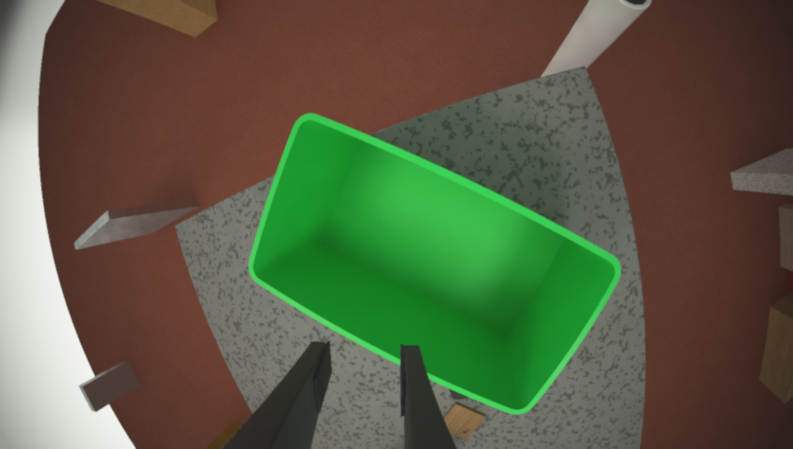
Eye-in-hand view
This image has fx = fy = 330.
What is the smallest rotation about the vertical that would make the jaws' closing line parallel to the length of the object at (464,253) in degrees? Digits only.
23
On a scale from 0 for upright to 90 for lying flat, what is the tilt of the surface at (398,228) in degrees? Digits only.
90
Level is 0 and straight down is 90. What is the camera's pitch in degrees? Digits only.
75
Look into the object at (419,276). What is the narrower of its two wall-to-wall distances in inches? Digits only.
7.2
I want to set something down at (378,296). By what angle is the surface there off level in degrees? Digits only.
90
